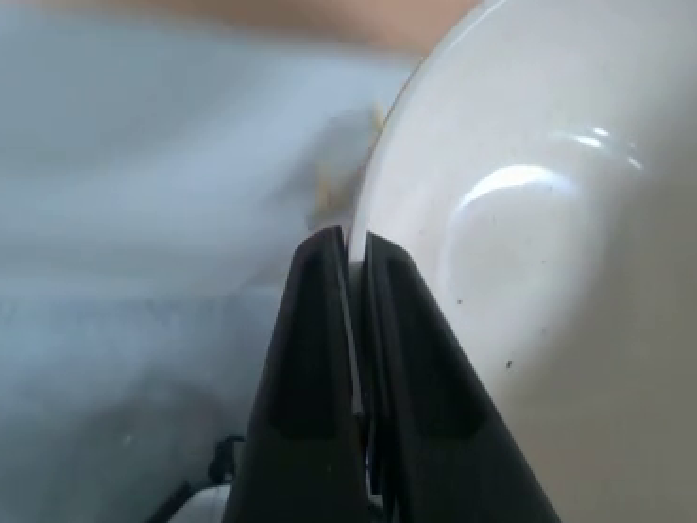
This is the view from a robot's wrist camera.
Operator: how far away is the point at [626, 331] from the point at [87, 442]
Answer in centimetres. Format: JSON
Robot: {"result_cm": 84.1}
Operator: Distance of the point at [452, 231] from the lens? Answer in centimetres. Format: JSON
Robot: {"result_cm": 15.9}
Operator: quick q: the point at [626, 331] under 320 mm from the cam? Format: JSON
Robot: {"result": true}
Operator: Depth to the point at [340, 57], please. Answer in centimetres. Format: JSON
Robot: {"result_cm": 28.0}
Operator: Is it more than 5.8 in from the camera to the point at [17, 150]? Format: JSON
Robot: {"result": true}
